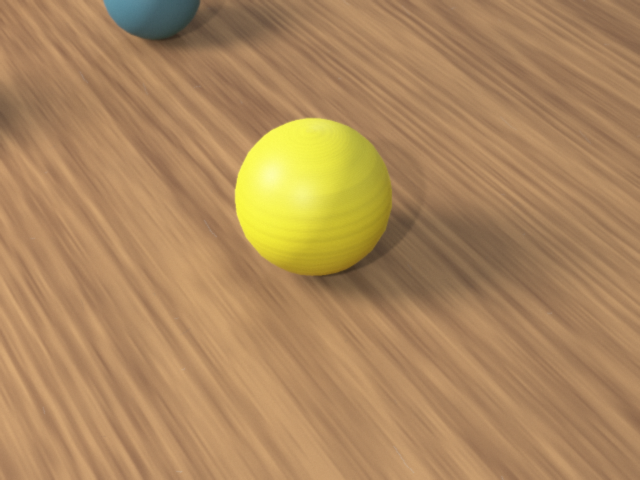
<question>Depth-wise, point (x=400, y=181) or the ball located at (x=313, y=197): which comes first? Reply in plain English.</question>
<answer>The ball located at (x=313, y=197) is closer.</answer>
<question>Depth to point (x=403, y=175), please. Reply in plain English.</question>
<answer>Approximately 597mm.</answer>
<question>Based on this photo, what's the distance between point (x=403, y=175) and the ball located at (x=313, y=197)? Reply in plain English.</question>
<answer>It's about 112mm.</answer>
<question>Find the real distance, not the image one, between point (x=259, y=225) and point (x=400, y=181). Reply in plain English.</question>
<answer>Around 110mm.</answer>
<question>Tell me the distance from the viewpoint to point (x=259, y=225). Reply in plain English.</question>
<answer>It's 506mm away.</answer>
<question>Please tell me the depth of point (x=399, y=265) as seen from the camera. Reply in plain English.</question>
<answer>542mm from the camera.</answer>
<question>What is the depth value of point (x=135, y=272)? Reply in plain English.</question>
<answer>The camera is 547mm from point (x=135, y=272).</answer>
